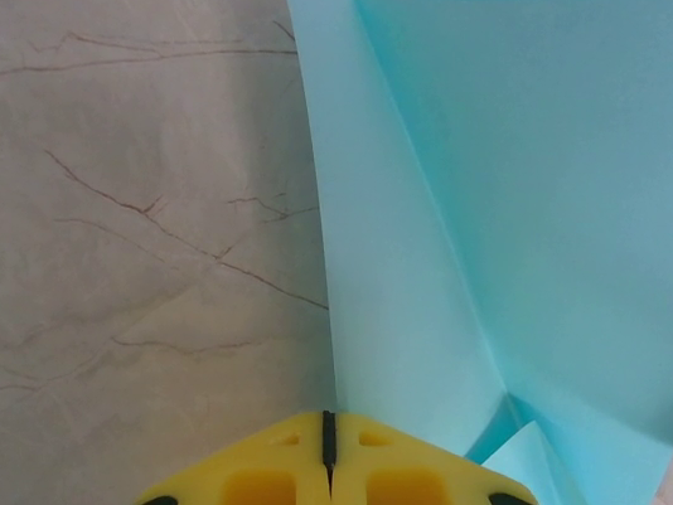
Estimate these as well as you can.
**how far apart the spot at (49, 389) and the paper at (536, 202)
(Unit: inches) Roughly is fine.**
around 3 in

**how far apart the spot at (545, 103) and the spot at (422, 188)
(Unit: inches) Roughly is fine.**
around 1 in

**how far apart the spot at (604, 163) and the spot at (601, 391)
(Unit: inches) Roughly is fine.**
around 2 in

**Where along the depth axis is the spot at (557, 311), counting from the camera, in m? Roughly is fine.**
around 0.10 m

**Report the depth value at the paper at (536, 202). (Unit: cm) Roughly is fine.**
around 9 cm

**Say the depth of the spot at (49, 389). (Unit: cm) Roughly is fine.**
around 8 cm

